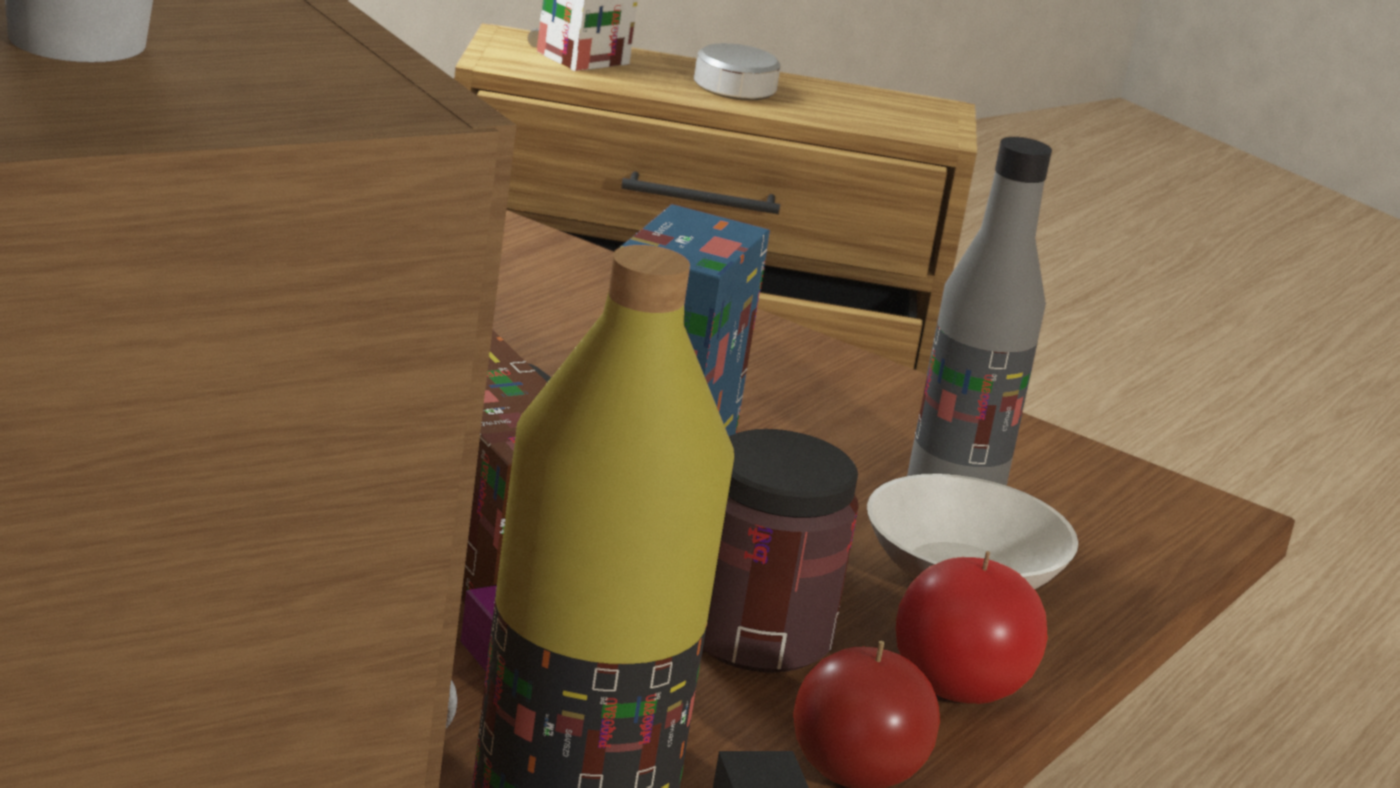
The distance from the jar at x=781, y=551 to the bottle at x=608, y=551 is 0.31 metres.
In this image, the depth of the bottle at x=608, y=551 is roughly 0.97 metres.
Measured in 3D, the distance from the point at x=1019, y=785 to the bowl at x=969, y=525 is 0.22 metres.
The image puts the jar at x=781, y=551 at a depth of 1.27 metres.
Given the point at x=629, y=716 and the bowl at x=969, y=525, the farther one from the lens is the bowl at x=969, y=525.
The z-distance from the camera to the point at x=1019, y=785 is 1.29 metres.
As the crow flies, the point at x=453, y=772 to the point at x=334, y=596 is 0.33 metres.
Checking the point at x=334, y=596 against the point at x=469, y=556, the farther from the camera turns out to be the point at x=469, y=556.
